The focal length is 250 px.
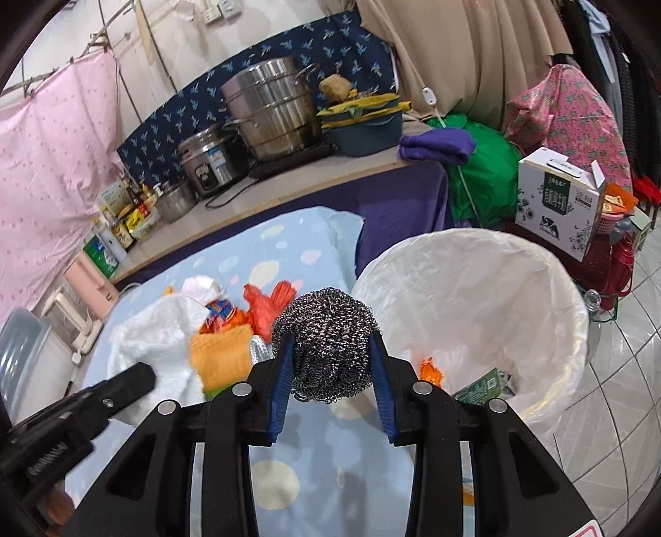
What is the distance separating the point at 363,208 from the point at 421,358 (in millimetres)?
452

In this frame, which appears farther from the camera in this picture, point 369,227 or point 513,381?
point 369,227

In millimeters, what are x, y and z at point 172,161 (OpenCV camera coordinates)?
(-825, -599, 1035)

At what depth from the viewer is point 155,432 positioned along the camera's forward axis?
0.05m

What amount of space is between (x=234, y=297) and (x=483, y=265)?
0.38 m

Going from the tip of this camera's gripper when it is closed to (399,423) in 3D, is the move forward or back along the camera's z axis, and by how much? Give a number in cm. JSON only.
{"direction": "back", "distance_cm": 6.3}

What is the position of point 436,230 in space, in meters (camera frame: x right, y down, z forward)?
(0.321, -0.146, 0.733)

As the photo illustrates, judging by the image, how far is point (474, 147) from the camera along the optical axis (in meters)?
0.48

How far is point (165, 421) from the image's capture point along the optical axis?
0.185 feet

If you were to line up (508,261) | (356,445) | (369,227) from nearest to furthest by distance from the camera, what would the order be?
1. (356,445)
2. (508,261)
3. (369,227)

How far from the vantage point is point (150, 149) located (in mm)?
952

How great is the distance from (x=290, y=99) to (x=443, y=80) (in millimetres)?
567

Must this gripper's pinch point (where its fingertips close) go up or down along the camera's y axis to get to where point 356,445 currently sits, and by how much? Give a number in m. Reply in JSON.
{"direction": "down", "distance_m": 0.111}

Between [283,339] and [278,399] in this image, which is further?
[283,339]

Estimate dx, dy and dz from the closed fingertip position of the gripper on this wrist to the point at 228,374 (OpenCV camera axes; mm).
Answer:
(-105, 59, 99)

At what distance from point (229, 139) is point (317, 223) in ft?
2.10

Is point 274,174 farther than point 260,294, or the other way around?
point 274,174

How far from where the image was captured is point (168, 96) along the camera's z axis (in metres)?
0.85

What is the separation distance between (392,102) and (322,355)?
2.170 ft

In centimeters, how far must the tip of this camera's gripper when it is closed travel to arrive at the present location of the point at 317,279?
24.5

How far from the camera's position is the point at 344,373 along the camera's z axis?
0.358 feet

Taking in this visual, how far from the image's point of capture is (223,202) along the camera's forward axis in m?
0.76

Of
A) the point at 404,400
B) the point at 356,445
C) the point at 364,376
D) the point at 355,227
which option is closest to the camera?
the point at 404,400

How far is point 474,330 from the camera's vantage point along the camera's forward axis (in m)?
0.38

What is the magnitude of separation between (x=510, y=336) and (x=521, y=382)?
105 millimetres

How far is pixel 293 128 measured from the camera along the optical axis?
2.224 ft

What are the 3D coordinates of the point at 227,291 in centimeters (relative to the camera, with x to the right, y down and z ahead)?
(-18.2, 2.3, 41.7)
